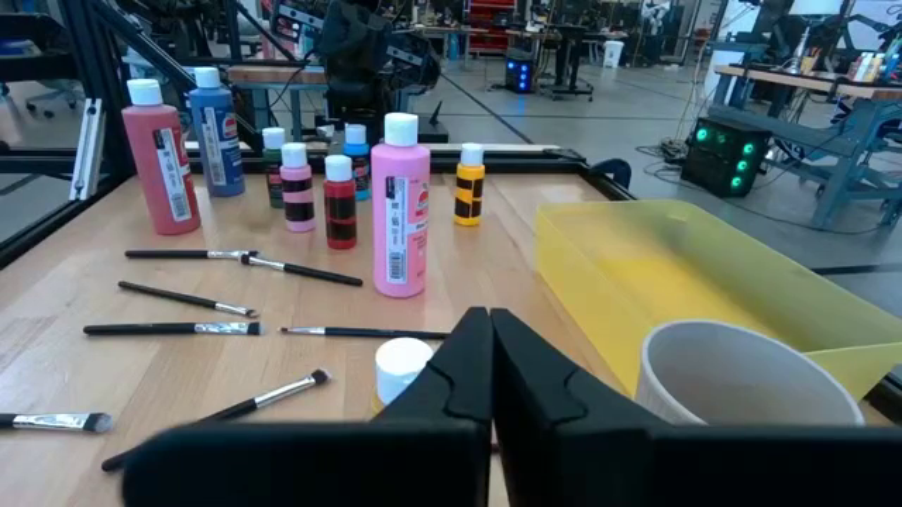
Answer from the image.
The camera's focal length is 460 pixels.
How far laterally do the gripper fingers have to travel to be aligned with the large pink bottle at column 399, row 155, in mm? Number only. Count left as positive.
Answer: +51
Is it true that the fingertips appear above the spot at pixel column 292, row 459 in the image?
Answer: yes
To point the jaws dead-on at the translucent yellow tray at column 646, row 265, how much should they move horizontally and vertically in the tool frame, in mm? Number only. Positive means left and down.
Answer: -208, +139
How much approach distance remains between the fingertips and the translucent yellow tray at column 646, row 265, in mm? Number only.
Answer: 374
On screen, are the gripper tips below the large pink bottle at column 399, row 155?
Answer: yes
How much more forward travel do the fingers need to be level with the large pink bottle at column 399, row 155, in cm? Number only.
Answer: 27.5
